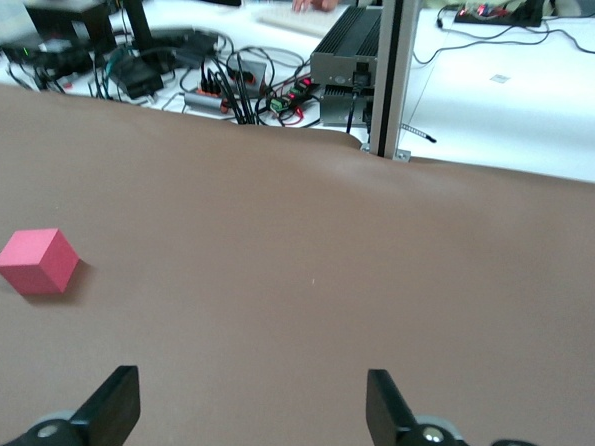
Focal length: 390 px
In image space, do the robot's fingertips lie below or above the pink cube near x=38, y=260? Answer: below
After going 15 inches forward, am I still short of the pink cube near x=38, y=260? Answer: no
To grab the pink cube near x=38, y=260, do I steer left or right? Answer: left
